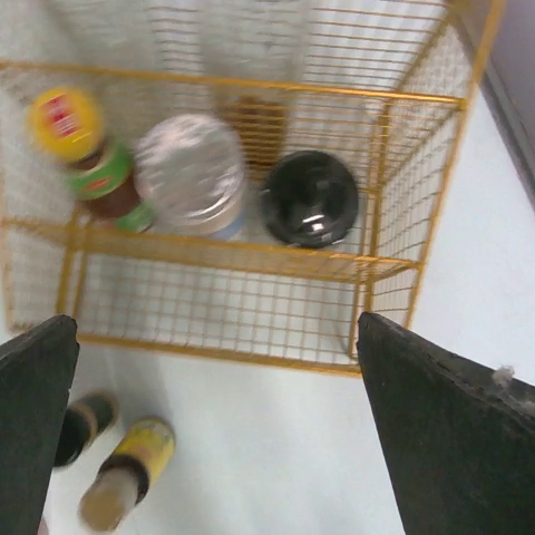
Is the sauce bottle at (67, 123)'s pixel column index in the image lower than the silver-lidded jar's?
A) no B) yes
B
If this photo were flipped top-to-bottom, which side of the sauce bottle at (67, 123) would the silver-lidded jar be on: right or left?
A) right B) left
A
